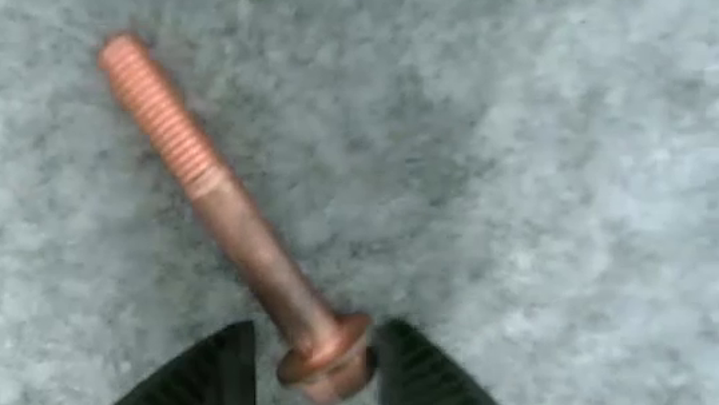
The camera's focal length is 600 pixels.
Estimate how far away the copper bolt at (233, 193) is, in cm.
10.8
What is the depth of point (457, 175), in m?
0.116
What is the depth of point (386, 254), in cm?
12.0
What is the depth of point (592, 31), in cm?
10.9
